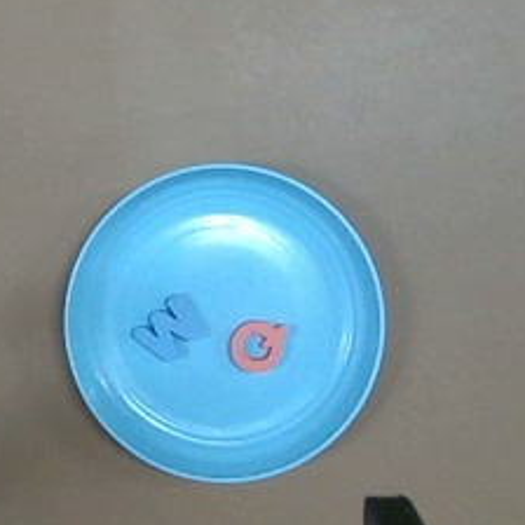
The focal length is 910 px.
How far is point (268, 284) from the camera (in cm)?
57.8
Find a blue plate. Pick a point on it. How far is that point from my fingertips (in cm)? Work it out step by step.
Where the fingertips would meet: pixel (100, 512), depth ~ 16.4 cm
Blue plate: pixel (226, 296), depth ~ 58.0 cm
Ahead = object depth - fingertip depth = 58.0 - 16.4 = 41.6 cm
Right of the fingertips ~ 5.3 cm
Down from the fingertips ~ 1.3 cm
Total distance = sqrt(ahead**2 + right**2 + down**2) = sqrt(41.6**2 + 5.3**2 + 1.3**2) = 42.0 cm
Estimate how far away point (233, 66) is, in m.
0.584
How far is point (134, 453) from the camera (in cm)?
56.6
